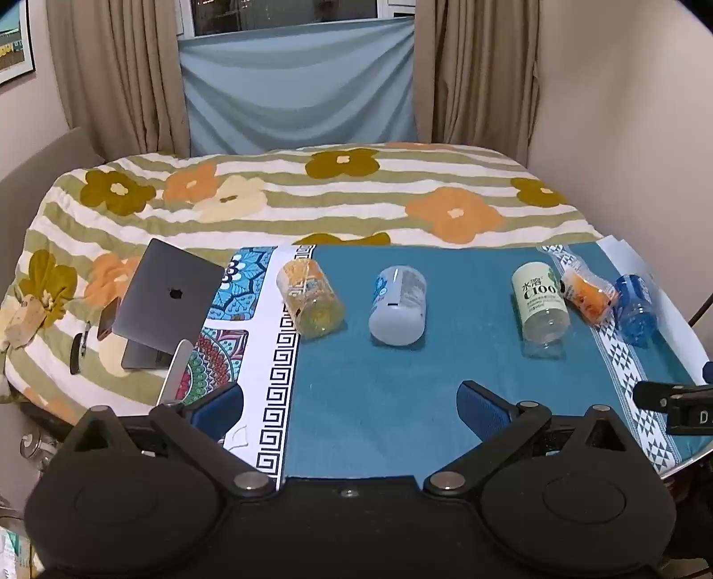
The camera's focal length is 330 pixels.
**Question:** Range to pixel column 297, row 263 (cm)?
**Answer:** 38.5

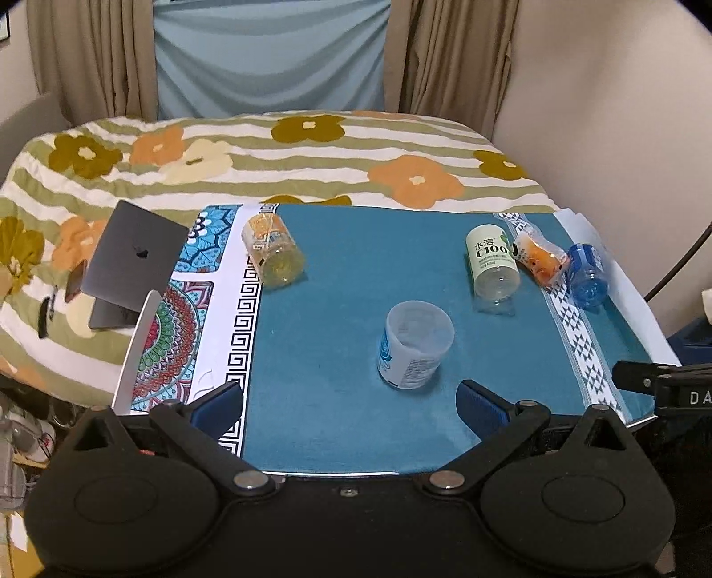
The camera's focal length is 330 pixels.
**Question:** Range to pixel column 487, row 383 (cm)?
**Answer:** 33.7

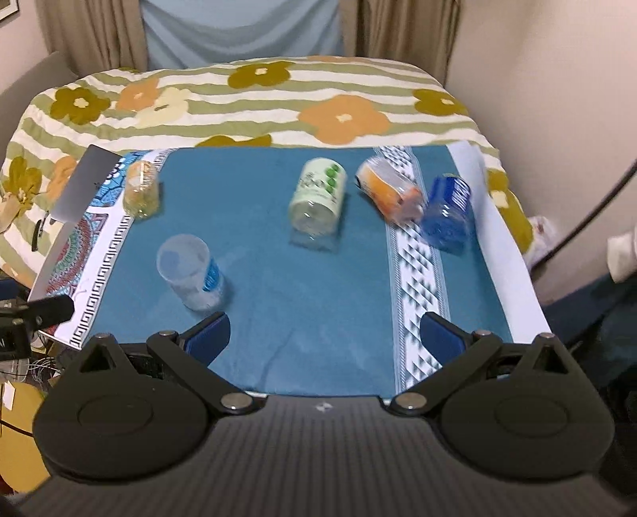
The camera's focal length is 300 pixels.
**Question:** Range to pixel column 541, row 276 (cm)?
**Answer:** 74.6

